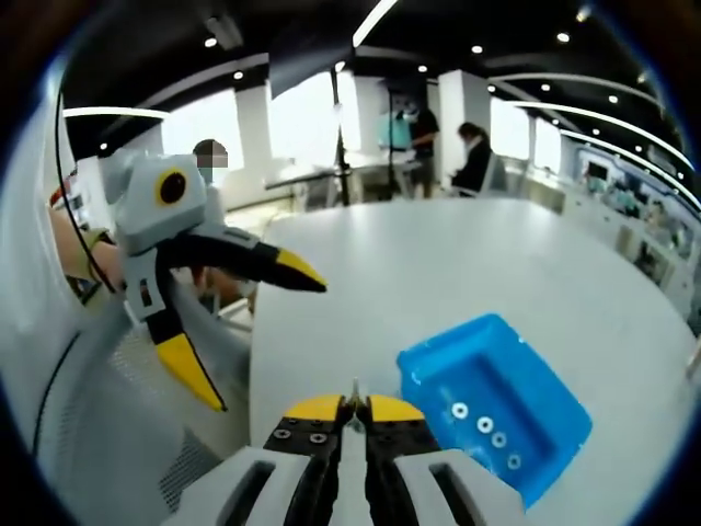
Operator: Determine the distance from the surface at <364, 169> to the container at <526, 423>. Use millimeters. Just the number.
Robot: 2070
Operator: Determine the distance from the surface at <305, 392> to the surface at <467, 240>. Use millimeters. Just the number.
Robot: 464
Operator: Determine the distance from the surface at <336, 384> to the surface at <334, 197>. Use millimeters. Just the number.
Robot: 2090
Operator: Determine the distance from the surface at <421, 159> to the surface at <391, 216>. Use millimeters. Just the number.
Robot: 1945
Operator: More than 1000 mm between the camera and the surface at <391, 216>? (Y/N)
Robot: N
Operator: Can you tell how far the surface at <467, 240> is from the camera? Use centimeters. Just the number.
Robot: 49
